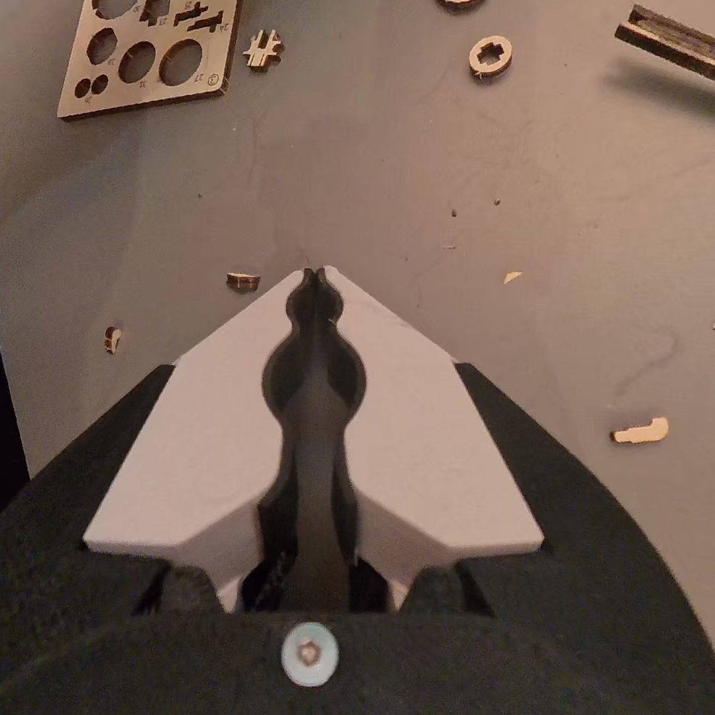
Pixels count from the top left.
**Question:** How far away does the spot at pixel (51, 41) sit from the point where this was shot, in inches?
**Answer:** roughly 8.5 in

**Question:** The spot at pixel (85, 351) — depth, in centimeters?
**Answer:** roughly 18.0 cm

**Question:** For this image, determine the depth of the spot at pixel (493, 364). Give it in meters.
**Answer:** roughly 0.134 m

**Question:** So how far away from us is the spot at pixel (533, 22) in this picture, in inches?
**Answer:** roughly 5.6 in

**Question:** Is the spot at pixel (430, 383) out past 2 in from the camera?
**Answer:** yes

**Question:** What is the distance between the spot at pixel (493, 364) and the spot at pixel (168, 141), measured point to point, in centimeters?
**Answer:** roughly 15.1 cm

